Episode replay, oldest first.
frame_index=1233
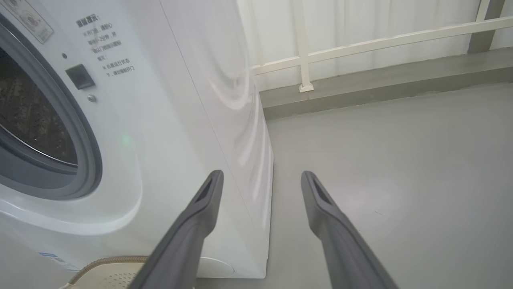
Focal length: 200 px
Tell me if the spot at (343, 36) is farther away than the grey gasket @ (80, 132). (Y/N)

Y

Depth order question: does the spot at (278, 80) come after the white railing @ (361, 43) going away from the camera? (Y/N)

Y

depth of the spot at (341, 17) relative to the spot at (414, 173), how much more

0.352 m

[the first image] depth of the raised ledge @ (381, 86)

0.913 m

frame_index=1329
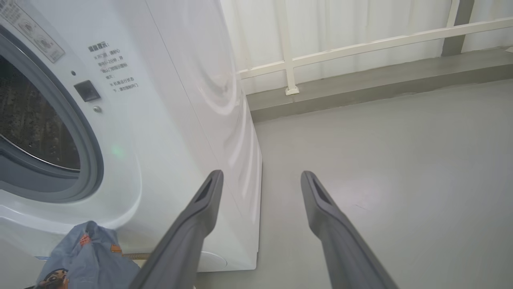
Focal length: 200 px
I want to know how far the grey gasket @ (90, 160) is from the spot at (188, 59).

0.211 m

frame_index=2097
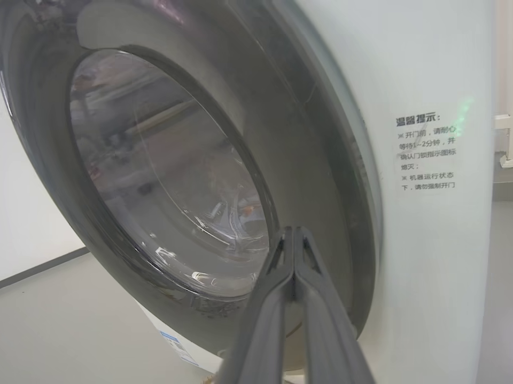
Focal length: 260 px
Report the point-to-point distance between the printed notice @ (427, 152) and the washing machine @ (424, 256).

0.079 m

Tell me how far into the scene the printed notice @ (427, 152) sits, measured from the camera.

0.147 m

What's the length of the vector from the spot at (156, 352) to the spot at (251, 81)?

0.830 m

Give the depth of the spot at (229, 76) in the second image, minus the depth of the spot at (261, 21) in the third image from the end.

-0.483 m

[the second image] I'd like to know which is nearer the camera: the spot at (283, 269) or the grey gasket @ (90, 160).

the grey gasket @ (90, 160)

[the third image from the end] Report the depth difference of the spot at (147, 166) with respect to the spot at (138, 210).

-0.063 m

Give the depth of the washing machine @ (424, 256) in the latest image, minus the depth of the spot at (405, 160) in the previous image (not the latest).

-0.471 m

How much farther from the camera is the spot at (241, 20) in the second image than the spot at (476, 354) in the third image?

0.818 m

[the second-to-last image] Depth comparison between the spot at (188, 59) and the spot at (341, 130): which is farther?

the spot at (341, 130)

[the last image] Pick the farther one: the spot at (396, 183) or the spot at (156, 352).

the spot at (156, 352)

